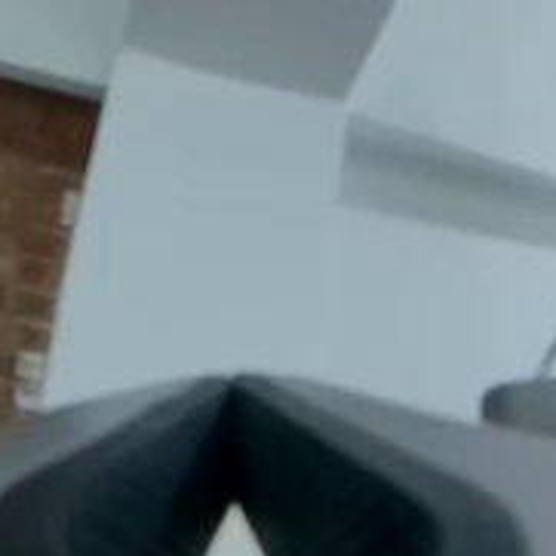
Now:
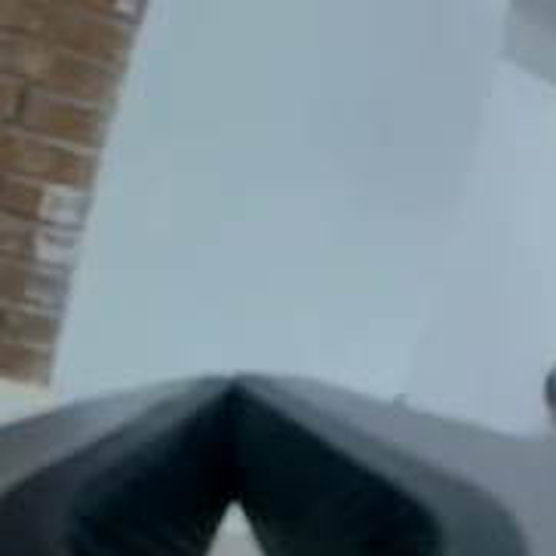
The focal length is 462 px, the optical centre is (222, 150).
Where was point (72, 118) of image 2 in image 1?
[35, 304]
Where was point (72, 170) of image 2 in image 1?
[37, 341]
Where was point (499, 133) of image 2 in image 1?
[375, 271]
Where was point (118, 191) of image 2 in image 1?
[65, 362]
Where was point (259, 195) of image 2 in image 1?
[159, 356]
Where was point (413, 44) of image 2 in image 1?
[260, 240]
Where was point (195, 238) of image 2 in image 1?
[118, 388]
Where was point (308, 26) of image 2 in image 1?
[181, 241]
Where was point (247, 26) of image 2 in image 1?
[139, 248]
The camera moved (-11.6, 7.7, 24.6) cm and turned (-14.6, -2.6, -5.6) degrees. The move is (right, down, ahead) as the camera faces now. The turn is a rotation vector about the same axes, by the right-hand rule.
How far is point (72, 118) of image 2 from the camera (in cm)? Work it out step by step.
In image 1: (35, 304)
Lens distortion: too large to triangulate
Estimated depth ≈ 56.5 cm
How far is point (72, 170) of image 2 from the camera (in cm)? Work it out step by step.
In image 1: (37, 341)
Lens distortion: too large to triangulate
Estimated depth ≈ 57.1 cm
